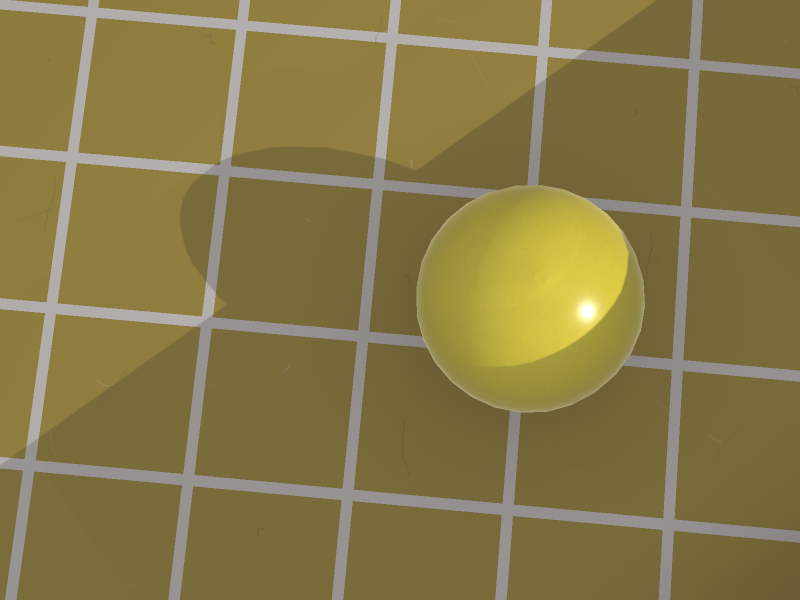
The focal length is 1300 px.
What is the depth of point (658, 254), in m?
0.355
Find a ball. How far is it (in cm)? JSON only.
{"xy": [530, 298], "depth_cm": 29.6}
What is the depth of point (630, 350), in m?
0.315
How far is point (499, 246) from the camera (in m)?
0.300
